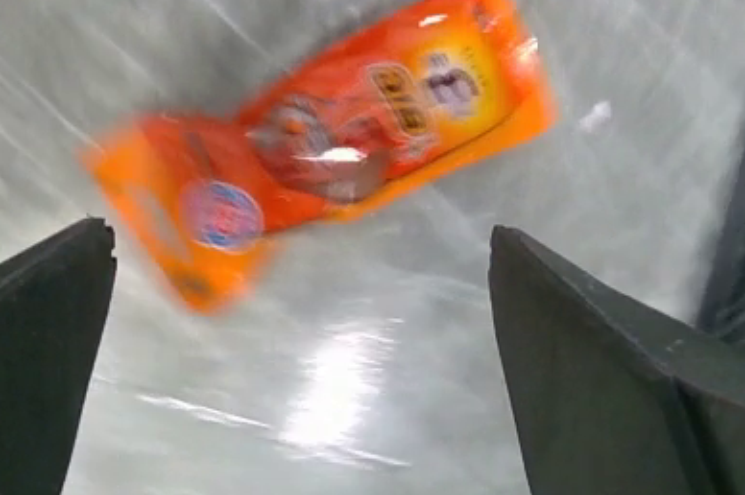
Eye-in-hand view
left or right the orange pack near (440, 85):
Right.
